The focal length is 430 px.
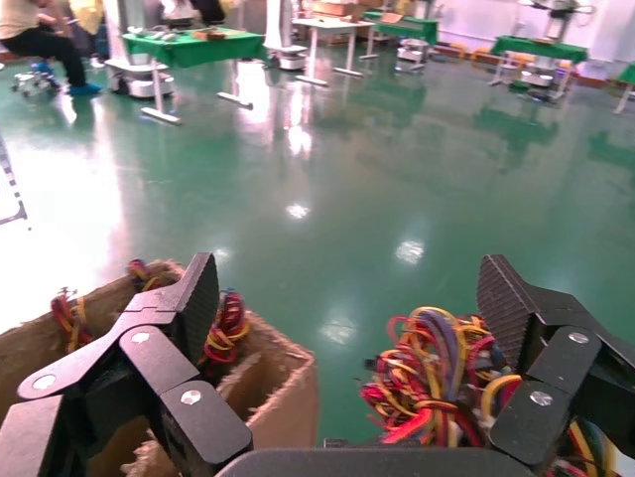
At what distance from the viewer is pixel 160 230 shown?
2.283 metres

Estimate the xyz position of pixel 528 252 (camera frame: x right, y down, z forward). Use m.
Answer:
(1.199, 0.082, 2.445)

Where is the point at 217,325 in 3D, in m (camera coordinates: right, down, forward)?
(-0.109, 0.095, 0.473)

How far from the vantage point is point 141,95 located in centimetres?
387.6

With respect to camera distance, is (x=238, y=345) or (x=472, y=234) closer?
(x=238, y=345)

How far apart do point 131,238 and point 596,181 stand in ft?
11.034

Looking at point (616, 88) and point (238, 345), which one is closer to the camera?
point (238, 345)

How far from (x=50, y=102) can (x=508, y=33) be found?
5756mm

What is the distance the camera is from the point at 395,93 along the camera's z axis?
491.6 cm

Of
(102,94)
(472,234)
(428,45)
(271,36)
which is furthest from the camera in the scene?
(428,45)

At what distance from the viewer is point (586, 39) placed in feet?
18.152

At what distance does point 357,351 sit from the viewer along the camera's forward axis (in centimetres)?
170.6

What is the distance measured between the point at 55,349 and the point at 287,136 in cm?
322.4

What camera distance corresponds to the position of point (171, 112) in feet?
12.535

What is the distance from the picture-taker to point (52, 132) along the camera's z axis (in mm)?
3262

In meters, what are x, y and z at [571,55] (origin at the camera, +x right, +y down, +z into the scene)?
(3.019, -2.182, 5.117)

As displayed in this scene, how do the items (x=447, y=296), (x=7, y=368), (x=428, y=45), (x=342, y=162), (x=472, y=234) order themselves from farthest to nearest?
(x=428, y=45)
(x=342, y=162)
(x=472, y=234)
(x=447, y=296)
(x=7, y=368)

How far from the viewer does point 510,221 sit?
8.940 feet

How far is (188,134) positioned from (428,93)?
292.8 cm

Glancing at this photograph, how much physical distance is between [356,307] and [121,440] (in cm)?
149.3

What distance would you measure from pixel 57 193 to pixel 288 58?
381.5cm

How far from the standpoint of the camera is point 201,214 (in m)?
2.463

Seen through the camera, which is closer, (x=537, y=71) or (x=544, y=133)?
(x=544, y=133)
